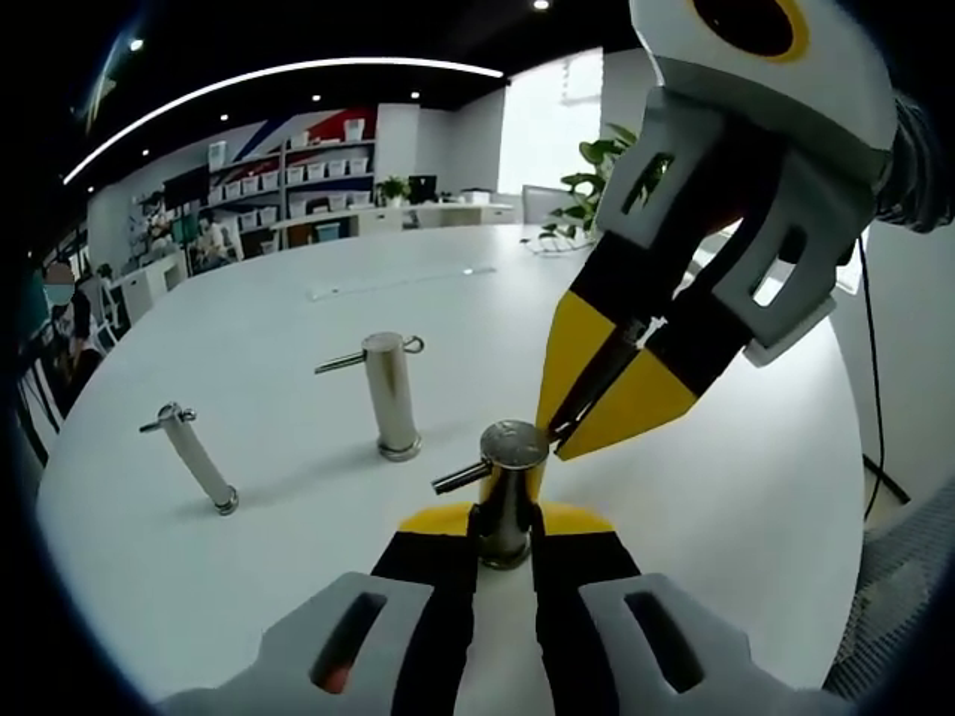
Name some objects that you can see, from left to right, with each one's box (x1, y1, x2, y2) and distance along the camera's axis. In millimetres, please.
1. white storage bin: [239, 210, 258, 233], 3398 mm
2. white storage bin: [261, 170, 279, 191], 3289 mm
3. white storage bin: [307, 161, 327, 182], 3598 mm
4. white storage bin: [328, 192, 348, 212], 4044 mm
5. white storage bin: [345, 118, 366, 142], 3610 mm
6. green potted plant: [378, 176, 410, 207], 2778 mm
7. black computer monitor: [409, 175, 437, 204], 3227 mm
8. green potted plant: [540, 124, 667, 239], 634 mm

